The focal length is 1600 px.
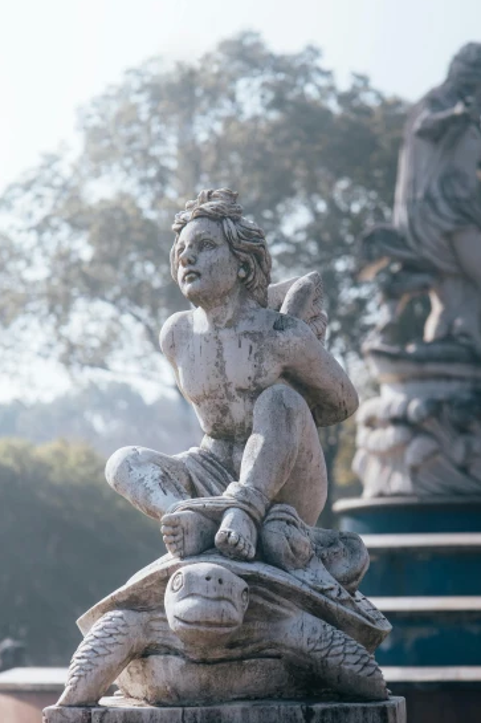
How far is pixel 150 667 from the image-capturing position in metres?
5.32

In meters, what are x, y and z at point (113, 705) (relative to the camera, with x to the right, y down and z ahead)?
(-0.42, 1.14, 5.32)

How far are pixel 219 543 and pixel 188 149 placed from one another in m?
25.8

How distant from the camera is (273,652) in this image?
5.30 metres

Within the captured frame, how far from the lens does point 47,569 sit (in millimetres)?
34020

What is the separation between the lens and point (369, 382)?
30.9 meters

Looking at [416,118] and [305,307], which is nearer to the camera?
[305,307]

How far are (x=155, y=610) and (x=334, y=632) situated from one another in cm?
61

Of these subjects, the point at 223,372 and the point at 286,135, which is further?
the point at 286,135

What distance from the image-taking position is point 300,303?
6.25m

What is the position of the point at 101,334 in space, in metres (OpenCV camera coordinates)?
(-2.65, -0.50, 30.44)

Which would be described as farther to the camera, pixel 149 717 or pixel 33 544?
pixel 33 544

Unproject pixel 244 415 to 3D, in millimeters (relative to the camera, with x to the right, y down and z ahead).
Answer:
(15, 202, 5945)

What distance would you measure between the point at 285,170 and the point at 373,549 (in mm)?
17187

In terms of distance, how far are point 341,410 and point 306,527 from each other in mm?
547

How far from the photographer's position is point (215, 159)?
3054 cm

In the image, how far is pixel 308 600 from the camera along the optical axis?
540cm

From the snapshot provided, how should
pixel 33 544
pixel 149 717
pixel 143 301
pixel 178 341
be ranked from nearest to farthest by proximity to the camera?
pixel 149 717 → pixel 178 341 → pixel 143 301 → pixel 33 544

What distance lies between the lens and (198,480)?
5.93m

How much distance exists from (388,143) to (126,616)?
25667 mm

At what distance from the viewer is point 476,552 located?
1395cm

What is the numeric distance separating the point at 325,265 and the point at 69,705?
24762 mm

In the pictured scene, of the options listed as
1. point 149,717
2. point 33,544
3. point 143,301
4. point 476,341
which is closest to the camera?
point 149,717
